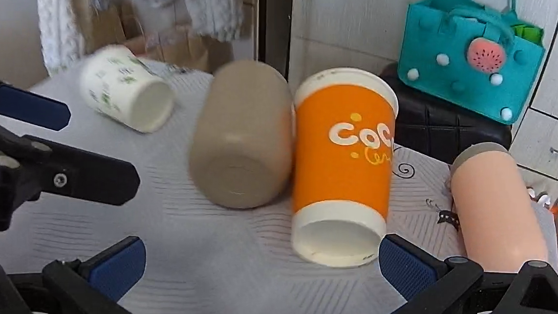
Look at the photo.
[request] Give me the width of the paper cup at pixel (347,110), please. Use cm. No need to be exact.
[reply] 7 cm
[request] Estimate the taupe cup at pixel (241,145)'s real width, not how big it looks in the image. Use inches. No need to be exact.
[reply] 3 in
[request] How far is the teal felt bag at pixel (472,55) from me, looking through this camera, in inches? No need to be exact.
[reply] 23 in
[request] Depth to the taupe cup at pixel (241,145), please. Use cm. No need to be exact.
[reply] 23 cm
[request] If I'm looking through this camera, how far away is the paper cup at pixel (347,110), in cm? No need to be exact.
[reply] 25 cm
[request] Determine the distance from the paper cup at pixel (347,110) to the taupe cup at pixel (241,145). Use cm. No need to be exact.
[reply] 8 cm
